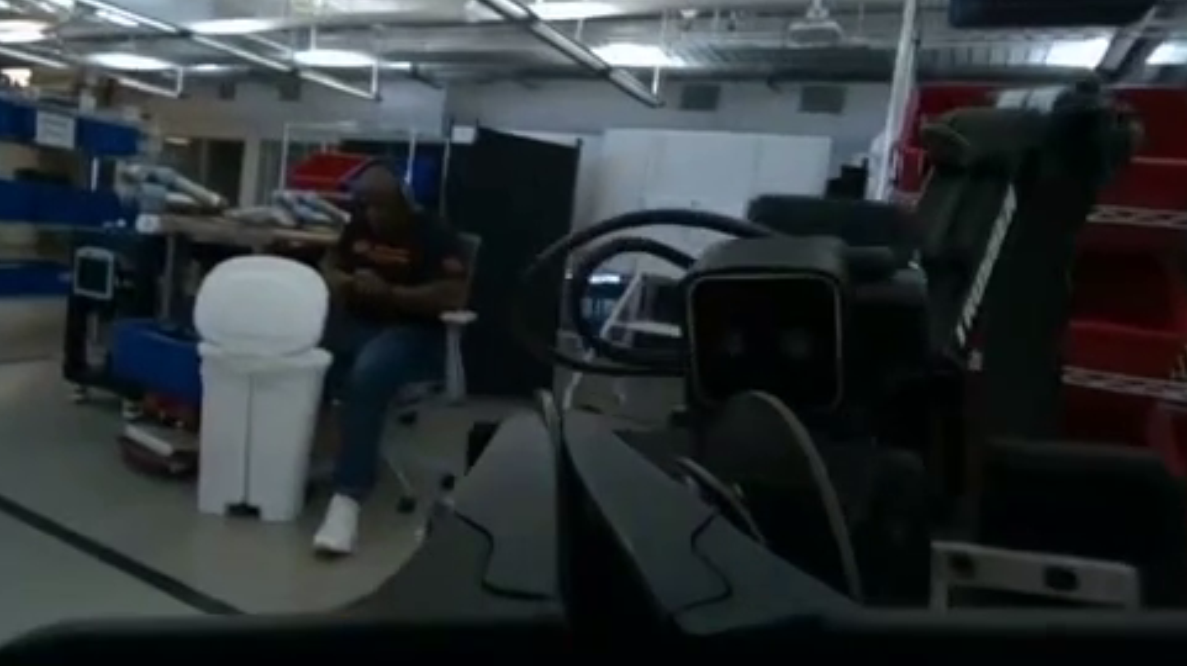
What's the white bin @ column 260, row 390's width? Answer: 0.4 m
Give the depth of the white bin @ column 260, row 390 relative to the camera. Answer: 2.7 m
